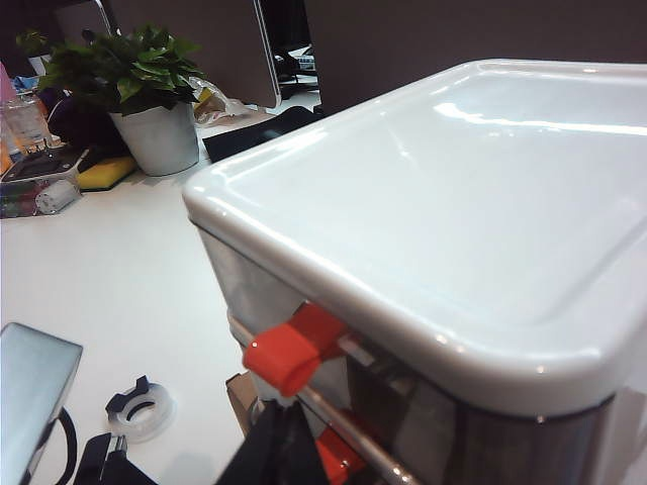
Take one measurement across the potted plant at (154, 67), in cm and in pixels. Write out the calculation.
Real span ~ 19.0 cm
Edge pixels: (112, 119), (179, 38)
Span in the image = sqrt((179 - 112)**2 + (119 - 38)**2) = 105 px
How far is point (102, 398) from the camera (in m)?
0.42
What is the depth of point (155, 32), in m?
0.81
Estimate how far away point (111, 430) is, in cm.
38.3
